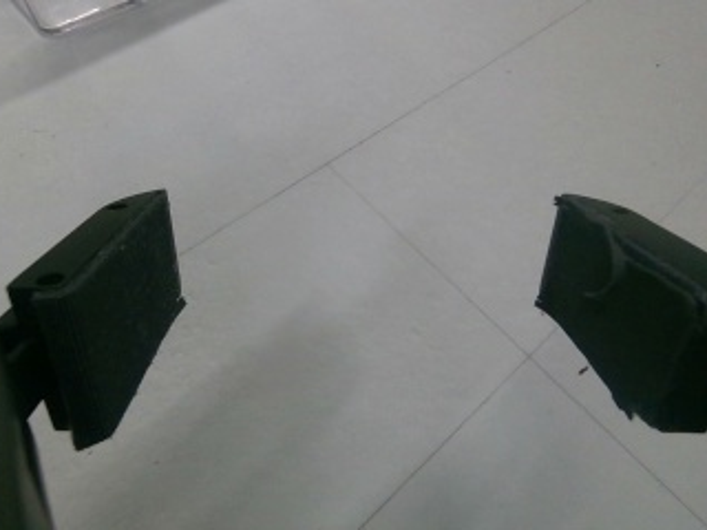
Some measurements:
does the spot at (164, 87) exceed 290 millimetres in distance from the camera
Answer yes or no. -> No
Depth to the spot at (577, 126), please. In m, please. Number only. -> 0.191
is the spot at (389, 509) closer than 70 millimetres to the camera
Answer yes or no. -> No
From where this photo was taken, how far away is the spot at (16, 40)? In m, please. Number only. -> 0.186
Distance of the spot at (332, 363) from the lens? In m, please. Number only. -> 0.136
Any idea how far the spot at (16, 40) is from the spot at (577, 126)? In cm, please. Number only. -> 22.7
